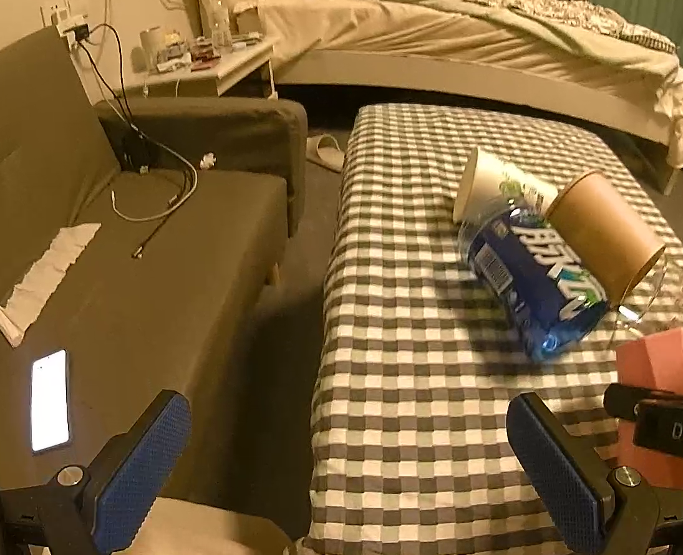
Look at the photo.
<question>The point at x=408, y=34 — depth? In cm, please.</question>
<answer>about 117.5 cm</answer>
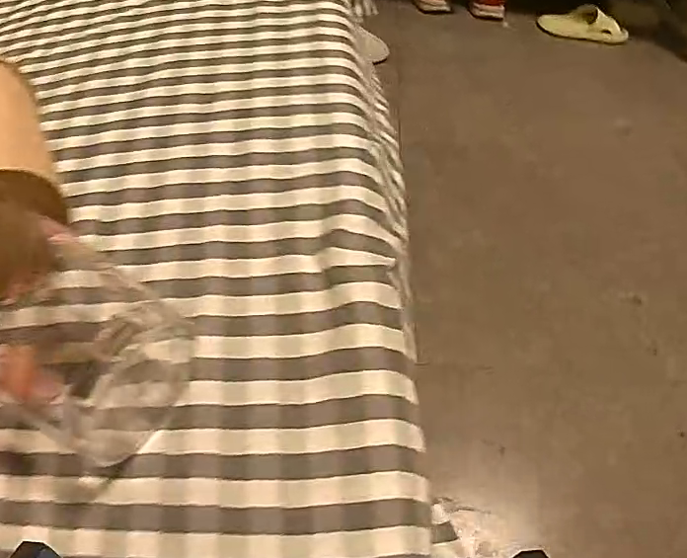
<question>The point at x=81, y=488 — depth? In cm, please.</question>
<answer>about 18.5 cm</answer>
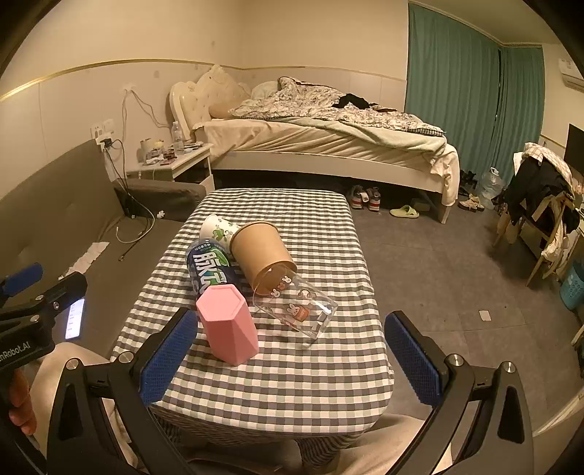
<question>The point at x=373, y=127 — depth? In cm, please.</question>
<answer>about 124.7 cm</answer>
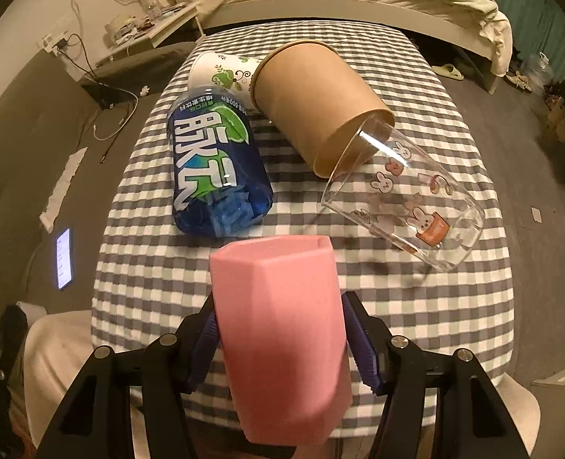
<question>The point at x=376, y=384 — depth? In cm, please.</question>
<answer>about 6.0 cm</answer>
